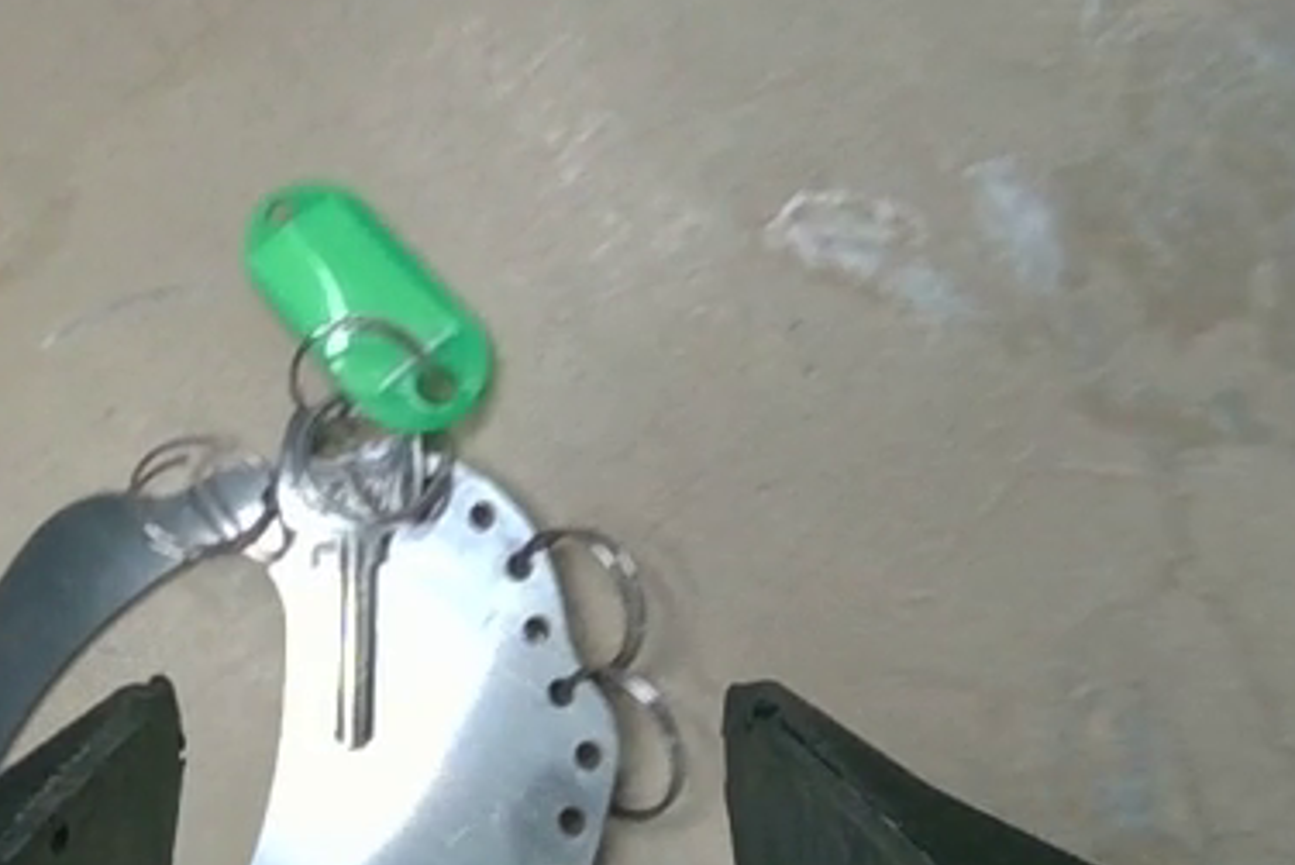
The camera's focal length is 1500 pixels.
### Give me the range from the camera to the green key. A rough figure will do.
23 cm

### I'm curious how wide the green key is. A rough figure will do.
2 cm

